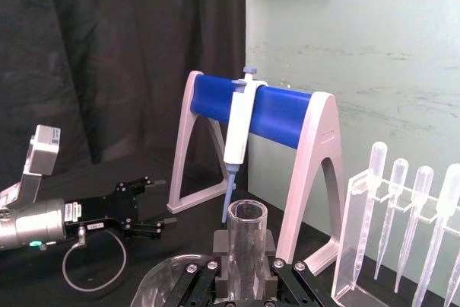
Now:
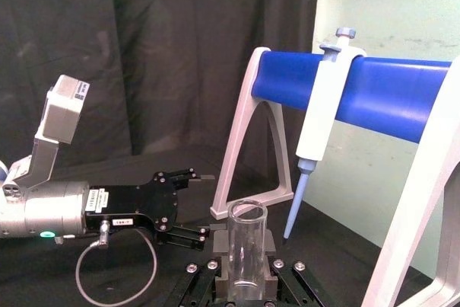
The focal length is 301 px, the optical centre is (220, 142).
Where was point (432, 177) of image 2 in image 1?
[304, 172]
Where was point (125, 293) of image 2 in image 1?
[103, 280]
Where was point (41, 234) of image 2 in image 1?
[30, 244]
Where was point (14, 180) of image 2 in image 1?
[5, 206]
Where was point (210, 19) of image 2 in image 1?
[153, 36]
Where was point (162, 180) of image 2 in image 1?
[123, 189]
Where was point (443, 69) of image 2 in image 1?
[308, 100]
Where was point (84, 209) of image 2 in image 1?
[63, 220]
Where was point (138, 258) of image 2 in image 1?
[110, 252]
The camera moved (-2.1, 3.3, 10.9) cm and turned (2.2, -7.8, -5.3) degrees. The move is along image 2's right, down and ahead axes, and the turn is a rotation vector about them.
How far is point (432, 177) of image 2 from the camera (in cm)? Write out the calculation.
Match in image 1: (304, 172)
Lens distortion: small
With the camera's turn undone = (304, 172) rotated by (-2.2, 7.8, 5.3) degrees = (347, 196)
Disparity in x = 347 - 432 = -85 px
Pixels from centre = 347 - 220 = 127 px
Depth = (focal length · move right - pixels from centre · move ahead) / disparity = (301 · (-2.1) - 127 · 10.9) / (-85) = (-632.1 - 1384.3) / (-85) = -2016.4 / (-85) = 23.7 cm
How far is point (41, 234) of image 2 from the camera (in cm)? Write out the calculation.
Match in image 1: (30, 244)
Lens distortion: small
With the camera's turn undone = (30, 244) rotated by (-2.2, 7.8, 5.3) degrees = (73, 234)
Disparity in x = 73 - 41 = 32 px
Pixels from centre = 73 - 220 = -147 px
Depth = (focal length · move right - pixels from centre · move ahead) / disparity = (301 · (-2.1) - (-147) · 10.9) / 32 = (-632.1 - (-1602.3)) / 32 = 970.2 / 32 = 30.3 cm
